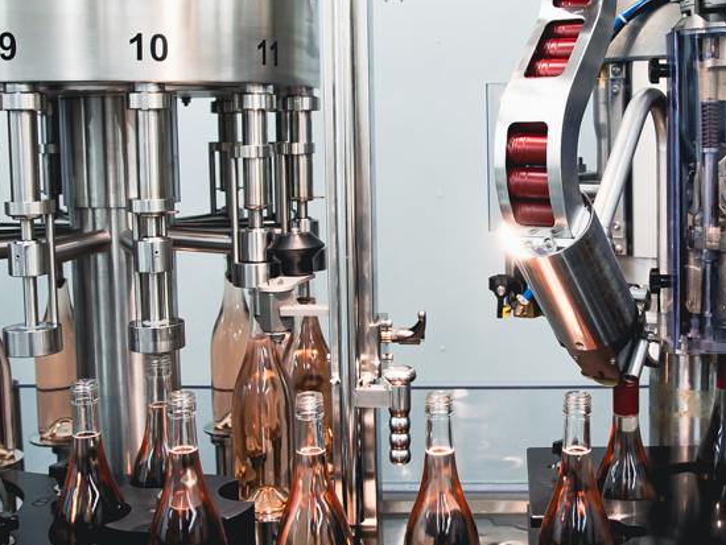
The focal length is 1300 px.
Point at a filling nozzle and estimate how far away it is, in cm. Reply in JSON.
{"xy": [25, 215], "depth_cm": 135.0}
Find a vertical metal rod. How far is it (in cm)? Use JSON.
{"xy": [347, 201], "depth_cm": 137.7}
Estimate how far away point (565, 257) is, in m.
1.23
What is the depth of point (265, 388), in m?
1.61
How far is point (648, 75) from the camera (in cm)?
144.4
